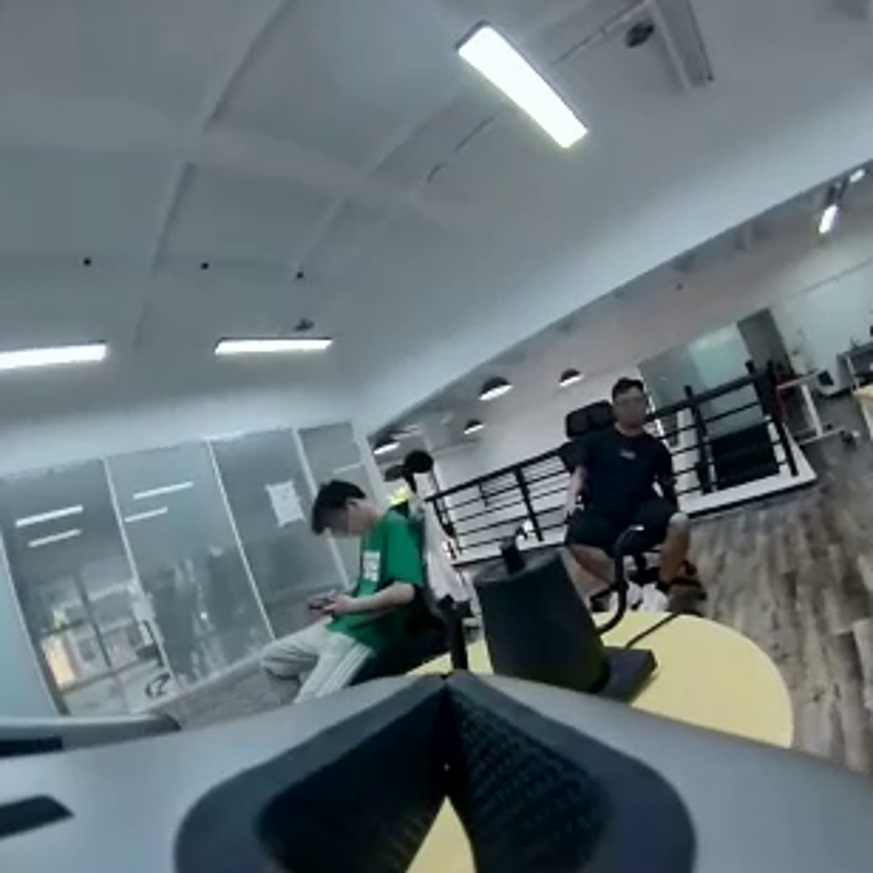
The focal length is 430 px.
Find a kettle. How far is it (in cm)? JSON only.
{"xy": [537, 613], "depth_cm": 44.7}
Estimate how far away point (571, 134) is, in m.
2.277
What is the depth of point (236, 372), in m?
4.912
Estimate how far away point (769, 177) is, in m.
2.481
